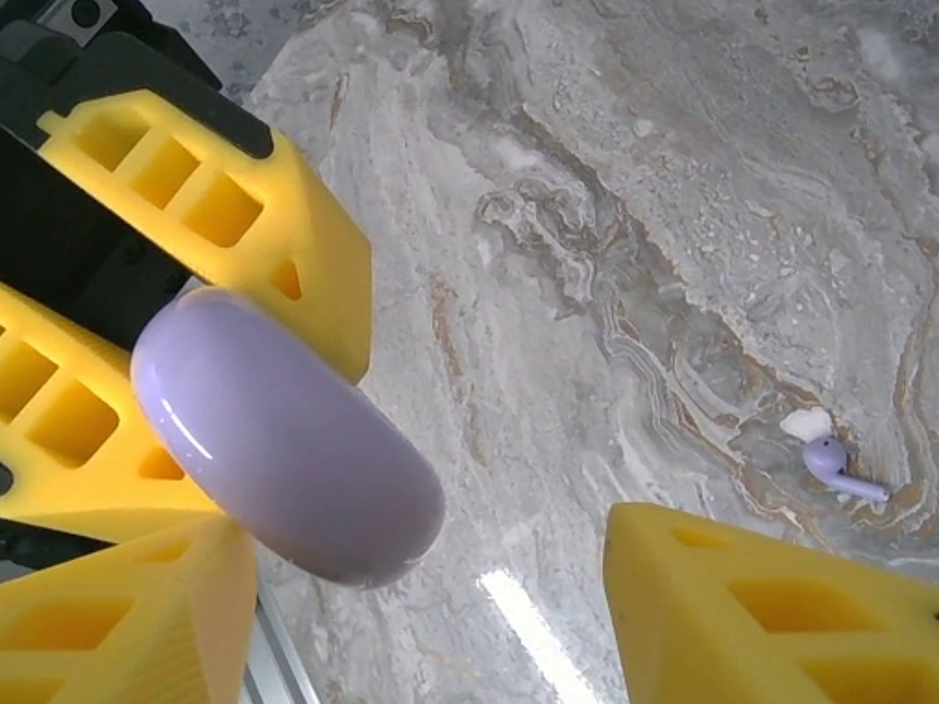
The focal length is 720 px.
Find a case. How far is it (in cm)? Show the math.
Position in the image: (289, 435)
Opposite edges: (157, 315), (409, 568)
Size in the image = sqrt((409 - 157)**2 + (568 - 315)**2) = 357 px
Physical size ~ 4.6 cm
Distance = focal length * physical size / size in the image = 720 * 4.6 / 357 = 9.3 cm
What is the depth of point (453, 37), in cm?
51.7
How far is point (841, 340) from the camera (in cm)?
30.9
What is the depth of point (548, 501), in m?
0.366
